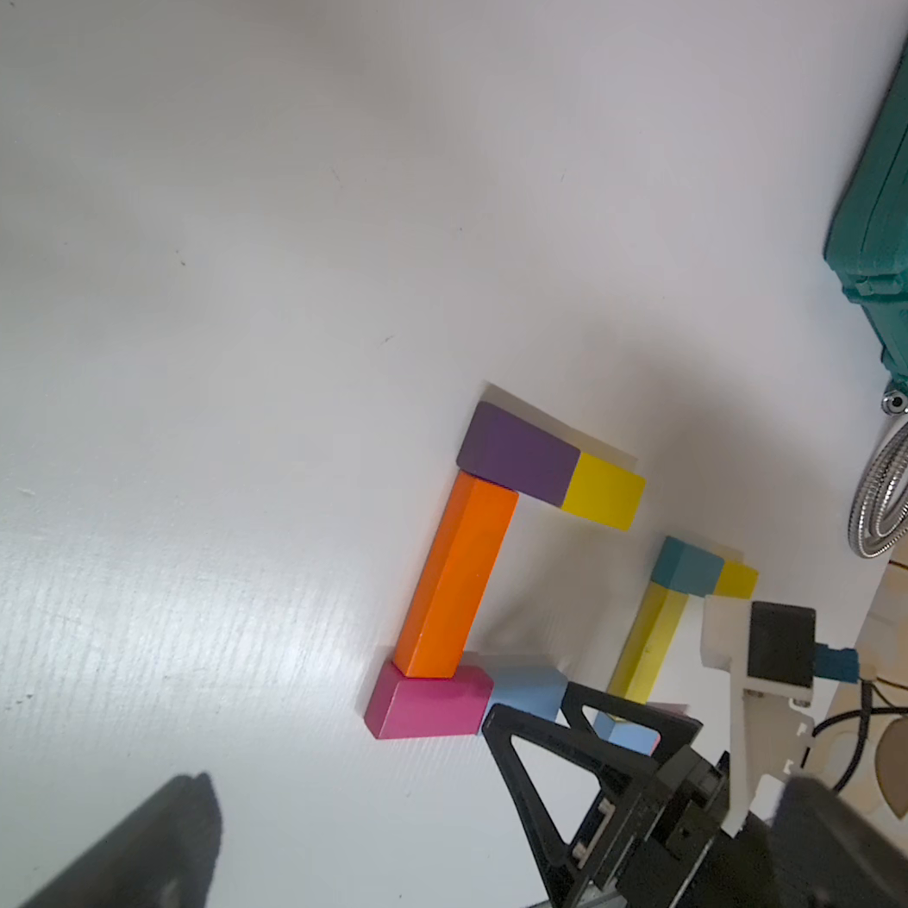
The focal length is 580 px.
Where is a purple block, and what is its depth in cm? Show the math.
Pixel: (512, 454)
Edges: (505, 487), (532, 425)
Size in pixels = √((532 − 505)² + (487 − 425)²) = 68 px
True size ≈ 2.9 cm
Depth = focal length × true size / size in pixels = 580 × 2.9 / 68 = 24.7 cm
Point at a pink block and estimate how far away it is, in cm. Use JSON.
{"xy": [415, 706], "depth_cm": 26.4}
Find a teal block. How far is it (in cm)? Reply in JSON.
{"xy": [685, 570], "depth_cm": 37.7}
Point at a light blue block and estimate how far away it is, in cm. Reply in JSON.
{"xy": [529, 688], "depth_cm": 32.8}
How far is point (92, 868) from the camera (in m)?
0.07
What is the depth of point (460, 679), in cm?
27.9
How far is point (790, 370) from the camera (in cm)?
42.0
